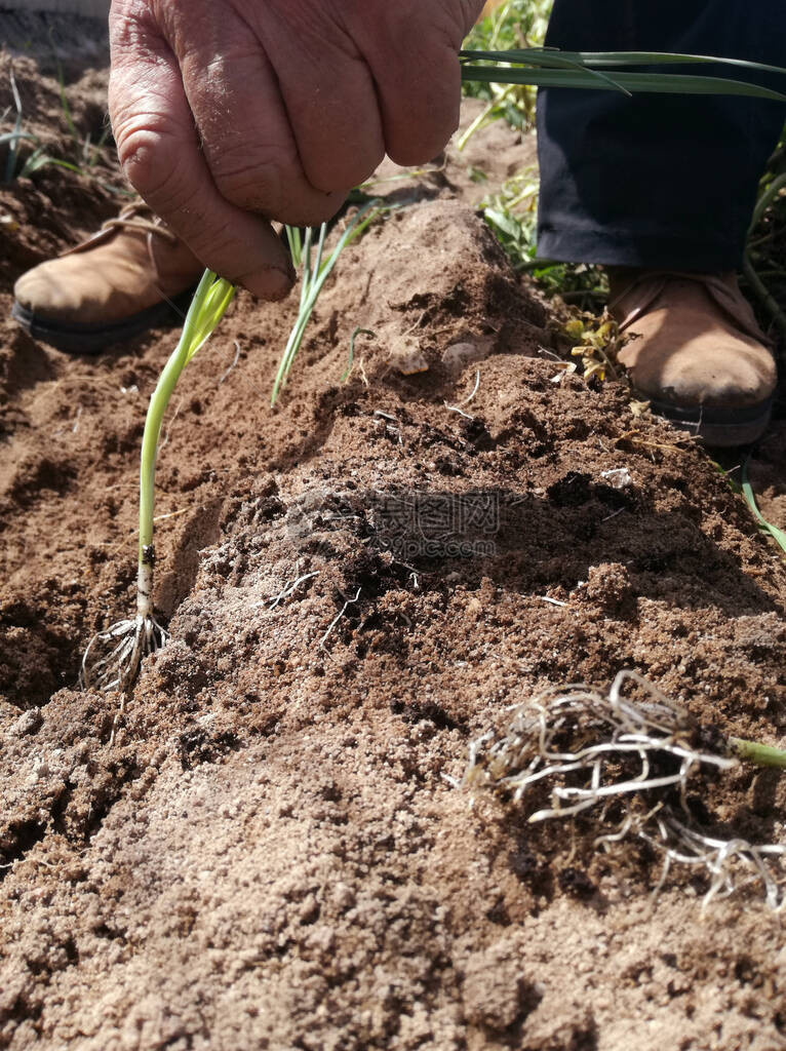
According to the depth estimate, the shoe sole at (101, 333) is thirty-four inches from the camera.
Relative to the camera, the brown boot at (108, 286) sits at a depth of thirty-four inches.
